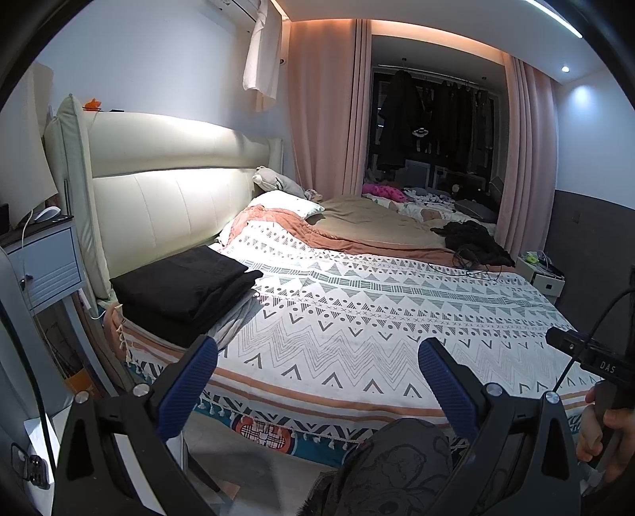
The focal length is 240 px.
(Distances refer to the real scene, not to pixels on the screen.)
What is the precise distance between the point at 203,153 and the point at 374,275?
108.1 centimetres

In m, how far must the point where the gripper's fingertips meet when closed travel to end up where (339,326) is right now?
0.549

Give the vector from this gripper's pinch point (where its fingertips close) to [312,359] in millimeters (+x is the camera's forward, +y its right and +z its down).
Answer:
(404, -8, 174)

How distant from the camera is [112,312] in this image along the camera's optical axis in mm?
536

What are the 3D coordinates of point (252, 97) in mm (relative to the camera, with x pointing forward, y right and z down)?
(1541, -499, -1350)

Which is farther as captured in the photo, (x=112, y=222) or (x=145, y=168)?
(x=145, y=168)

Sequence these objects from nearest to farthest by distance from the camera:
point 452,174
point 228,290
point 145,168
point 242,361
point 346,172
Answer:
point 242,361, point 228,290, point 145,168, point 346,172, point 452,174

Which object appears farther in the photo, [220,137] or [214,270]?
[220,137]

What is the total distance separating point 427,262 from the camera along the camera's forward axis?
3.937 ft

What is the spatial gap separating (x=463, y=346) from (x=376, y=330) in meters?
0.265

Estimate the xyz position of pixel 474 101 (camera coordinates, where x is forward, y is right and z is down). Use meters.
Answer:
(1.619, 1.592, -1.665)

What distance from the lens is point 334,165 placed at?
1894 millimetres

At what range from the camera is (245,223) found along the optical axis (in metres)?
1.262

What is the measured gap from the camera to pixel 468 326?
0.670 m

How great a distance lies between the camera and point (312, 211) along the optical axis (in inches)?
57.36

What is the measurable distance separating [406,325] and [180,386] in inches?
27.43

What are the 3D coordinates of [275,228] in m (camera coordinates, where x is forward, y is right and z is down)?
(1.235, -0.208, -0.202)

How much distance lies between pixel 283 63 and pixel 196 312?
220.9 cm

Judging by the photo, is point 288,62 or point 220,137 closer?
point 220,137

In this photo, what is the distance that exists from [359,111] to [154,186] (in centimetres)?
160.3

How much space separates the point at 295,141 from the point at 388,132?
0.874 m

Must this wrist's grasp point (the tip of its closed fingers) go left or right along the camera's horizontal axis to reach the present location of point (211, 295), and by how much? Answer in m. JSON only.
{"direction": "left", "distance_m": 0.235}

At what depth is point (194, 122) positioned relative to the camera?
3.387 feet

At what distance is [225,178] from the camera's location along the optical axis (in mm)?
1331

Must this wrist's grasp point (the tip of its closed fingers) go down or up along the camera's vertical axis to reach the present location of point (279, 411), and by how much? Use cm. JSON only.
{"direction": "down", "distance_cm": 25.9}

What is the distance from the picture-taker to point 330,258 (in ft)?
3.635

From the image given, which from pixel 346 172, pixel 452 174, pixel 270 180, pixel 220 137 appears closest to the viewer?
pixel 220 137
